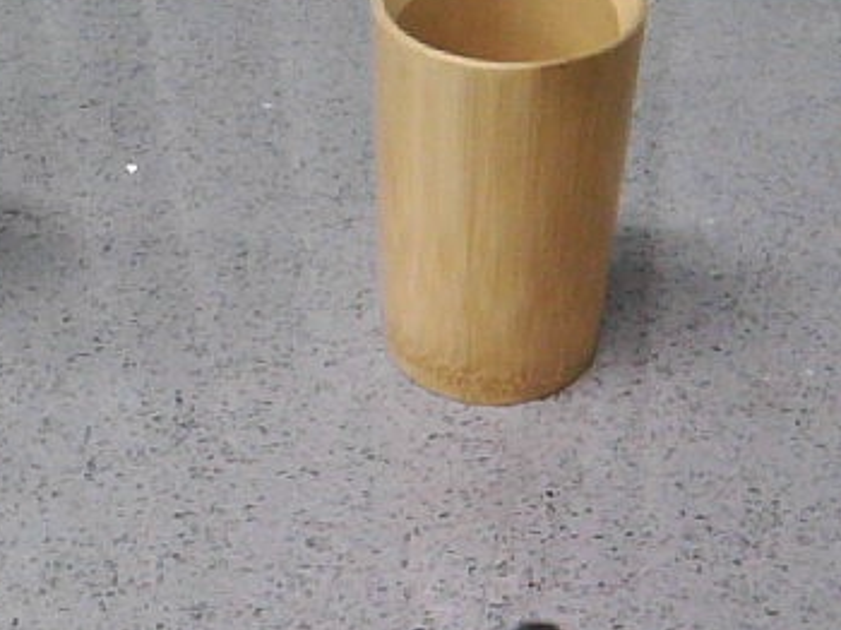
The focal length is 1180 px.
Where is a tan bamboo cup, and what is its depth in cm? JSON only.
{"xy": [505, 39], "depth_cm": 38.7}
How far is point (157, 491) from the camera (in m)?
0.370
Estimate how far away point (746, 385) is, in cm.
42.2
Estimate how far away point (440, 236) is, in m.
0.358
